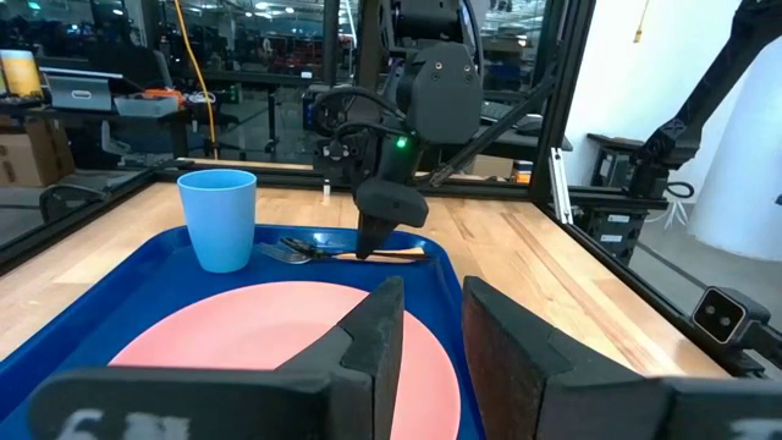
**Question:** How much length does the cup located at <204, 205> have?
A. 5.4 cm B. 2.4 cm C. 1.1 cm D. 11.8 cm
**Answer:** D. 11.8 cm

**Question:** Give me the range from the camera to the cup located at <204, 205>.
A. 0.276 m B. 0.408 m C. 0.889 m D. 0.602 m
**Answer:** B. 0.408 m

